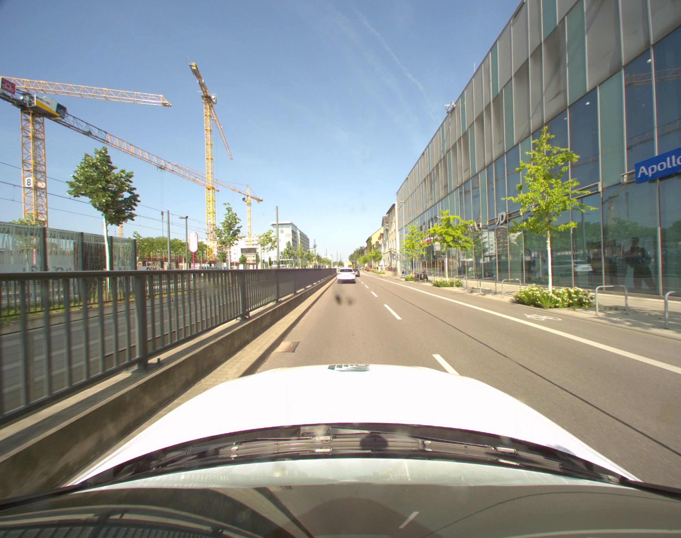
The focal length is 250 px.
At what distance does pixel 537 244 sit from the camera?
19.0m

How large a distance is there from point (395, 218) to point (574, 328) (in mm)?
52731

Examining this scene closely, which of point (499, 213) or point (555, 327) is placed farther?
point (499, 213)

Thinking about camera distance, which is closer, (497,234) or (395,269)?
(497,234)

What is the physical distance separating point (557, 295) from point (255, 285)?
1017cm

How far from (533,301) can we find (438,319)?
16.4 ft

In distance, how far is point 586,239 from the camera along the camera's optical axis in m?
49.6

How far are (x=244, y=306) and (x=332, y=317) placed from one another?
11.1 feet

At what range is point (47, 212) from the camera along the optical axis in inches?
1569

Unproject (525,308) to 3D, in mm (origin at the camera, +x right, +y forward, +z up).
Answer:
(6416, 9050, -1434)

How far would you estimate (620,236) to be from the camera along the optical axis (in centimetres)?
2931

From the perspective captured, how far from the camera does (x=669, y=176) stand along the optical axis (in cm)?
898

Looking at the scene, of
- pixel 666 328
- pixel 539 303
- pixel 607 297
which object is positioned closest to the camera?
pixel 666 328

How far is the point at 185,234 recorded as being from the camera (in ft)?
54.2

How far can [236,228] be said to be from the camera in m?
20.3

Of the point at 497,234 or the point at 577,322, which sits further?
the point at 497,234

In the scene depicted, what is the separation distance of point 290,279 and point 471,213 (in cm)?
1952

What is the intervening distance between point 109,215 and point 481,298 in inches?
636

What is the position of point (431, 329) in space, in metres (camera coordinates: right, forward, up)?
(2.03, 6.02, -1.44)

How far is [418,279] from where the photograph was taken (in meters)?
26.5

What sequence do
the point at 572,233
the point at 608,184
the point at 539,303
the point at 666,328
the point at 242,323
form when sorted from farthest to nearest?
the point at 572,233 → the point at 608,184 → the point at 539,303 → the point at 666,328 → the point at 242,323

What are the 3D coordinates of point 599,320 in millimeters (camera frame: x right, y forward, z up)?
(6771, 6778, -1390)

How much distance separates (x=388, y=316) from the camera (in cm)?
772
